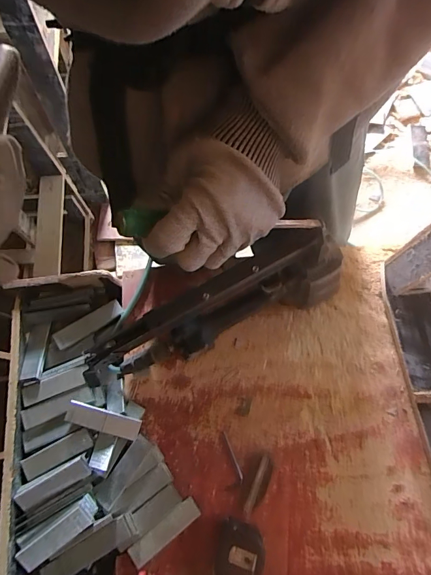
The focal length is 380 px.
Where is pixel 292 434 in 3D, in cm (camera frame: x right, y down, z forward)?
(11.0, 20.9, 53.8)

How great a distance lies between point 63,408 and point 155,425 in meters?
0.130

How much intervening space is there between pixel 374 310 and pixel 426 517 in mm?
290

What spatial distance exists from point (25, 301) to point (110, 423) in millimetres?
228

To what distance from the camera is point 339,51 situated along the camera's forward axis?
0.236 meters

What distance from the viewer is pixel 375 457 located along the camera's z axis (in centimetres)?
52.8

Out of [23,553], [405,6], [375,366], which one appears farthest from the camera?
[375,366]

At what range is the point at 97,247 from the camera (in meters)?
1.272

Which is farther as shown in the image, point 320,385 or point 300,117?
point 320,385

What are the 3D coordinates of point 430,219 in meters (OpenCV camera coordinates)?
(0.779, -0.247, 1.369)

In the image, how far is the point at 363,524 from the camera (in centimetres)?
50.3

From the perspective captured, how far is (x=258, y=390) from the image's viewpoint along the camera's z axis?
557mm

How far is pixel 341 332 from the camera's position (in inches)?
23.15

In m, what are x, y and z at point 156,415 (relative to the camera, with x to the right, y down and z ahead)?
(-0.086, 0.185, 0.547)

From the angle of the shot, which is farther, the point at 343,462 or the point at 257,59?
the point at 343,462

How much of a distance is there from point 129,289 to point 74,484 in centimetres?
28.4

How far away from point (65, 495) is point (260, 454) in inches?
10.45

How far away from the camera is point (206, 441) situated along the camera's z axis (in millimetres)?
535

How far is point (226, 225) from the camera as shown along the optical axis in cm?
26.7

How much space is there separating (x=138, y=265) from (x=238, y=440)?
2.642 feet

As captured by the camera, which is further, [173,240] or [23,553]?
[23,553]

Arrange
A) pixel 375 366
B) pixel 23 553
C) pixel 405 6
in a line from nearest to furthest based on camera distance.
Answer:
pixel 405 6 < pixel 23 553 < pixel 375 366

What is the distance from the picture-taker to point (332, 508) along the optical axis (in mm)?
509
